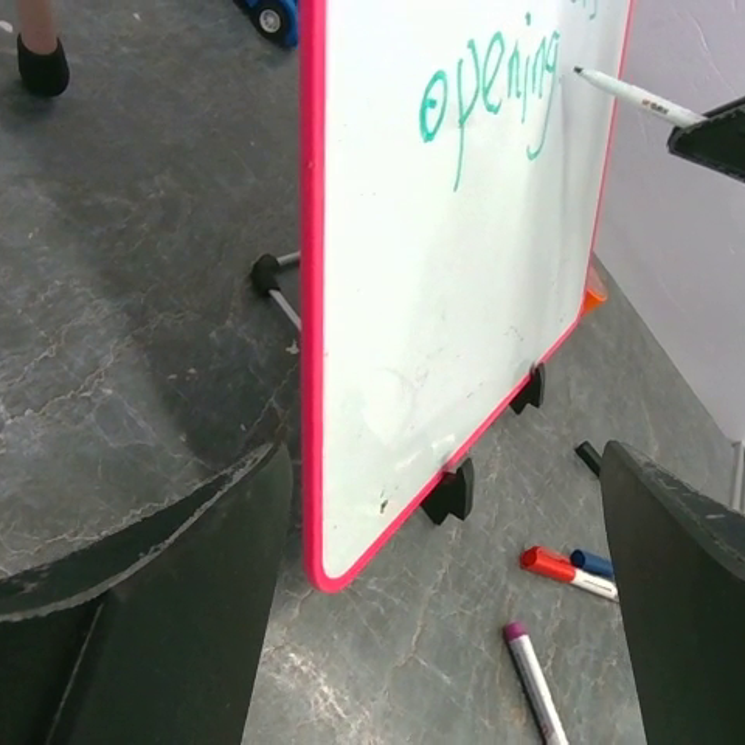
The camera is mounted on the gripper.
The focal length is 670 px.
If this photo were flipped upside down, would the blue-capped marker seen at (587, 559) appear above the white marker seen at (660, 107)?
Yes
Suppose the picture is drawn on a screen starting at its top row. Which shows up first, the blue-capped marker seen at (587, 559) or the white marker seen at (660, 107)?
The white marker
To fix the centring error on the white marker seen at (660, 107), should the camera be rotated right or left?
Right
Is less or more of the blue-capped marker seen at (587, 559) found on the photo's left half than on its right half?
Less
